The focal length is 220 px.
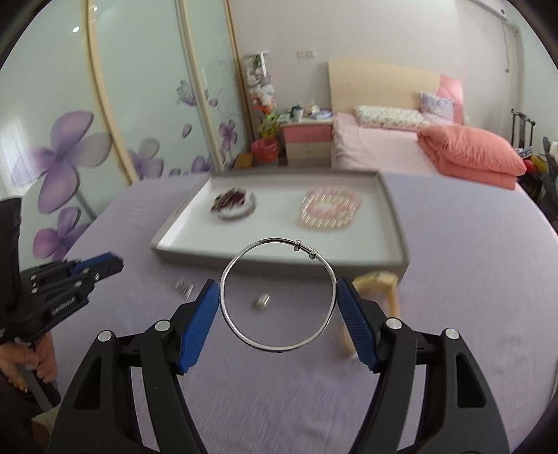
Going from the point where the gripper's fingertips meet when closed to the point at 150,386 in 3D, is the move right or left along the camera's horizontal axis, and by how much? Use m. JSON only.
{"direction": "left", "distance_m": 0.038}

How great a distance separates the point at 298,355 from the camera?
0.559ft

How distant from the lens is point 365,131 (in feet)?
4.72

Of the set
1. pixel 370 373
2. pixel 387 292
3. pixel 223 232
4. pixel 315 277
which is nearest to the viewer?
pixel 370 373

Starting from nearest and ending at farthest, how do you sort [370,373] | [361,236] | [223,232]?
[370,373] → [361,236] → [223,232]

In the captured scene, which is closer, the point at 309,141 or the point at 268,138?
the point at 309,141

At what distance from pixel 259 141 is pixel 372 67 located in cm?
136.1

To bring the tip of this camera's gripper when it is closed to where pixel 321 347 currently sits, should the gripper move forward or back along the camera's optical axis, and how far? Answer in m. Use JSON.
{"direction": "forward", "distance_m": 0.044}

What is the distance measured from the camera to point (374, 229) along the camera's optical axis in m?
0.28

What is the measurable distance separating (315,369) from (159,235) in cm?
26.9

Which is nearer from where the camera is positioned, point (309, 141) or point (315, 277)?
point (315, 277)

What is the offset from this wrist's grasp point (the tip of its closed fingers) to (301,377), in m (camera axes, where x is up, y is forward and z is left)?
(-0.095, 0.025, -0.019)

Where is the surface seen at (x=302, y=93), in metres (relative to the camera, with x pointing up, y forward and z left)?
(1.334, 1.846, -0.241)

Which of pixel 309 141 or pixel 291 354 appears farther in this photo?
pixel 309 141

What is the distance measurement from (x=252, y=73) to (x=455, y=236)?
2064mm

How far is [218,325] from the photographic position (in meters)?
0.20

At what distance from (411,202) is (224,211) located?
12.51 inches

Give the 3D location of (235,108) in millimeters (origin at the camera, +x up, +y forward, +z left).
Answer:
(1123, 1806, 404)

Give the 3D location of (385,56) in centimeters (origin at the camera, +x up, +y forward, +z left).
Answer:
(163.7, 137.9, -102.9)

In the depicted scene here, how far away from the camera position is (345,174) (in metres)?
0.35

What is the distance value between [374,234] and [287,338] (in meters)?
0.17

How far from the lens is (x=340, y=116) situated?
1.74m

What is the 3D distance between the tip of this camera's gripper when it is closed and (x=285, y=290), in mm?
104

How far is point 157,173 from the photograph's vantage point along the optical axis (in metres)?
1.00

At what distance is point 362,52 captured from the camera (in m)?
1.43

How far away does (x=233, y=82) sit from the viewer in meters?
1.70

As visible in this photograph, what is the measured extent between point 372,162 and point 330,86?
3.851 ft
